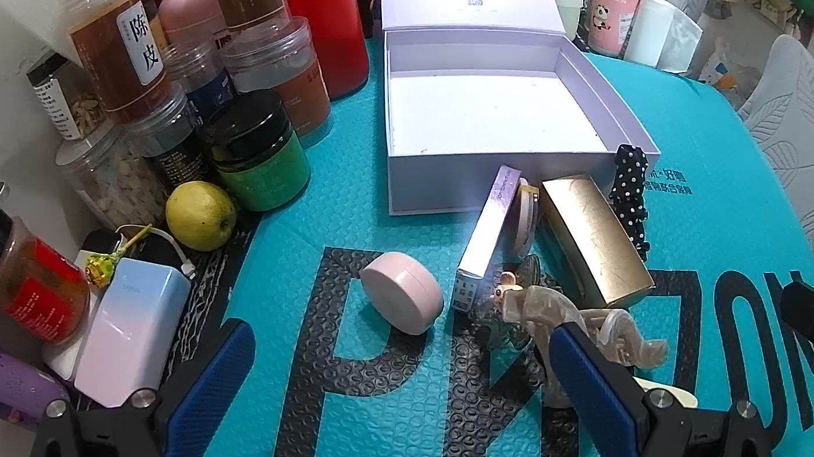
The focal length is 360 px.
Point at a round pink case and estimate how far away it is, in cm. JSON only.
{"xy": [402, 299], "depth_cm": 18.8}
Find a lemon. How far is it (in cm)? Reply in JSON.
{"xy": [201, 214], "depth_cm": 23.5}
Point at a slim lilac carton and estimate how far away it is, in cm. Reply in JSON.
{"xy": [488, 231], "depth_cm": 20.2}
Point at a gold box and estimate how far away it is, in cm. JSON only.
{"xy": [595, 240], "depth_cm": 20.8}
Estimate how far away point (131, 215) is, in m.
0.26
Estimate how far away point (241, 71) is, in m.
0.26
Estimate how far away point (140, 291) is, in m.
0.21
